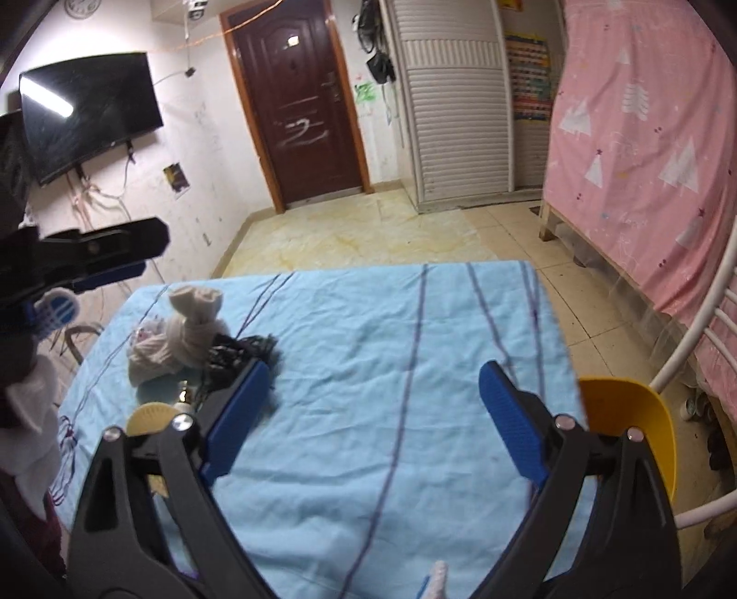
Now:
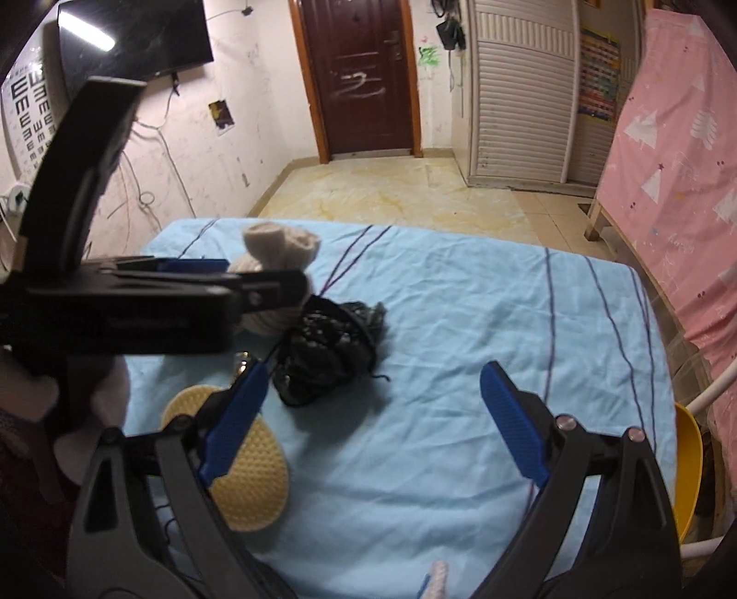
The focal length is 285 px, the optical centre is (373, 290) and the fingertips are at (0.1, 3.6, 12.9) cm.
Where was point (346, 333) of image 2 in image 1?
[238, 357]
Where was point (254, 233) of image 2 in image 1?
[172, 296]
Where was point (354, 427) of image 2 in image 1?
[254, 426]
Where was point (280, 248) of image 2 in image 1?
[192, 304]
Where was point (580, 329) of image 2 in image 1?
[448, 330]
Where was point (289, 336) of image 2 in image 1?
[203, 364]
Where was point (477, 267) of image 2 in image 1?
[354, 295]
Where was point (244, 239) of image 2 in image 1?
[170, 301]
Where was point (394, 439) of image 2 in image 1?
[280, 433]
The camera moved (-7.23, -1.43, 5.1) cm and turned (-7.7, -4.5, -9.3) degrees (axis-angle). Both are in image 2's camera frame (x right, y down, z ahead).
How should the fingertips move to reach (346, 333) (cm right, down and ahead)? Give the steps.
Same point in image 1: (238, 357)
Lens distortion: too large to triangulate
Depth ≈ 14.3 cm
Right of the camera = (x − centre x) × depth ÷ focal length = (346 − 373) × 14.3 ÷ 285 = -1.4 cm
Down from the camera = (y − centre y) × depth ÷ focal length = (333 − 290) × 14.3 ÷ 285 = 2.2 cm
From the fingertips = (right, down, depth) − fingertips = (-1.4, 2.2, 14.3) − (0.1, 3.6, 12.9) = (-1.5, -1.4, 1.4) cm
Would closing now pinch that exact spot? no
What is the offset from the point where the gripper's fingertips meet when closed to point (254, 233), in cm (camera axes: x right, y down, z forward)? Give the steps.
Same point in image 1: (172, 296)
Lens distortion: too large to triangulate
Depth ≈ 14.0 cm
Right of the camera ≈ -6.3 cm
Down from the camera ≈ -3.0 cm
From the fingertips = (right, down, depth) − fingertips = (-6.3, -3.0, 14.0) − (0.1, 3.6, 12.9) = (-6.4, -6.6, 1.1) cm
Would closing now pinch that exact spot? no
